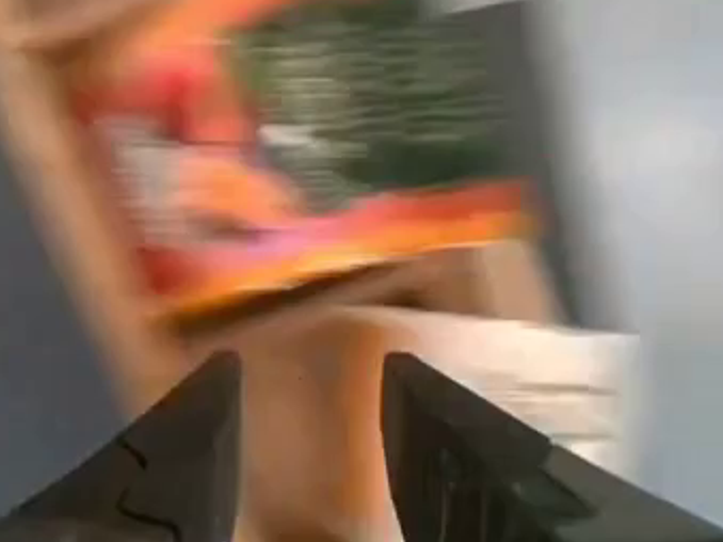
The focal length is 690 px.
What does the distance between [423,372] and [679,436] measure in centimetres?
17.5

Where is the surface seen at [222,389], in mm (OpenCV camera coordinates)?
(-18, 15, 87)

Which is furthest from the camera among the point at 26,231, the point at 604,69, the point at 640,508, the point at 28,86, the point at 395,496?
the point at 604,69

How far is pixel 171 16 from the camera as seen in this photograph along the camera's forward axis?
0.438ft

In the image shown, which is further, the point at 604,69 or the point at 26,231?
the point at 604,69

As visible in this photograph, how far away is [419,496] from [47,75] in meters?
0.11

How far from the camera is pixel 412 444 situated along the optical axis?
0.09 meters

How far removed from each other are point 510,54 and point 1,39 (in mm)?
147

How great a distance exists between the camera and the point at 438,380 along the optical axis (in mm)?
96

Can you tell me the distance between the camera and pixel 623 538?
6.0 centimetres

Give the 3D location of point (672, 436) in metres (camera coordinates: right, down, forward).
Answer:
(0.099, 0.054, 0.241)

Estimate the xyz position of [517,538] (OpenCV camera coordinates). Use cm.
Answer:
(1.4, 2.5, 6.8)

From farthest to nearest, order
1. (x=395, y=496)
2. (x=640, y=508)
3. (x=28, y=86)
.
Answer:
(x=28, y=86) → (x=395, y=496) → (x=640, y=508)

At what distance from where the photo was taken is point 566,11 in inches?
8.83

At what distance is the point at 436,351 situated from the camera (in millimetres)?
149

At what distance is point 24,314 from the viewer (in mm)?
171

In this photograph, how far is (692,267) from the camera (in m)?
0.24

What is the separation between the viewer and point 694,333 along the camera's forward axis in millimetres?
242

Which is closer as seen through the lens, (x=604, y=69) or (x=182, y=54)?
(x=182, y=54)

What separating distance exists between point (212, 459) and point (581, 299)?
179 mm

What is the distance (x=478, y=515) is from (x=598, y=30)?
0.19 meters

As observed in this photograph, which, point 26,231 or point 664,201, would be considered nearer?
point 26,231

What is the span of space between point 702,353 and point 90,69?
208 mm
